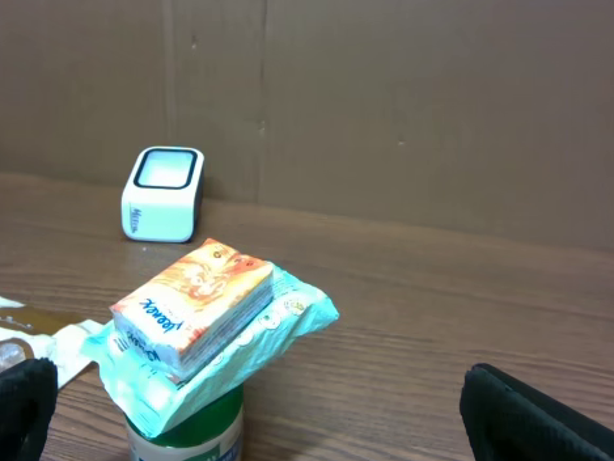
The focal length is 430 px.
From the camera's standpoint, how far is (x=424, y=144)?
58.5cm

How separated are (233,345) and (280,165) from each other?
0.446m

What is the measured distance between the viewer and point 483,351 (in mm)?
396

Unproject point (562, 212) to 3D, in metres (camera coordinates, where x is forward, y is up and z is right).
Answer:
(0.597, 0.024, 0.334)

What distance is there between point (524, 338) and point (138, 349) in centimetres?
36.1

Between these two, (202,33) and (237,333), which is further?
(202,33)

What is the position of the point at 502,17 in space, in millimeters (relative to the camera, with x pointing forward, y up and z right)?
(512, 246, 223)

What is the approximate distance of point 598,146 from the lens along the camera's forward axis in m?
0.556

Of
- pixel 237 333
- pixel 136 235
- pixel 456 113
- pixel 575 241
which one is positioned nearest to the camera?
pixel 237 333

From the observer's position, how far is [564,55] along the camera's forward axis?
52.0 centimetres

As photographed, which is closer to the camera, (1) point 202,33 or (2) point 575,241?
(1) point 202,33

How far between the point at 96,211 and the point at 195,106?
0.693 ft

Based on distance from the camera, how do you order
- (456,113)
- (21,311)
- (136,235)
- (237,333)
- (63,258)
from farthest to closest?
1. (456,113)
2. (136,235)
3. (63,258)
4. (21,311)
5. (237,333)

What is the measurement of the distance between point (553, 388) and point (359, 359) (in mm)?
154

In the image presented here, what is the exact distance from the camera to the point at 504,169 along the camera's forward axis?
1.915 feet

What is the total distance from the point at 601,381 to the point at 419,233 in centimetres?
27.4

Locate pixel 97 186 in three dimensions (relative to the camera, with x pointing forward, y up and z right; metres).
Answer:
(0.667, 0.073, -0.346)

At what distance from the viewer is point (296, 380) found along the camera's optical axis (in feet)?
1.115

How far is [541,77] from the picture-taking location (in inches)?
20.97

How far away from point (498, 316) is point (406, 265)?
114mm

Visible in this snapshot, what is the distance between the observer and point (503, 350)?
15.77 inches

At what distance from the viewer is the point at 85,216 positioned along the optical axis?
565 millimetres
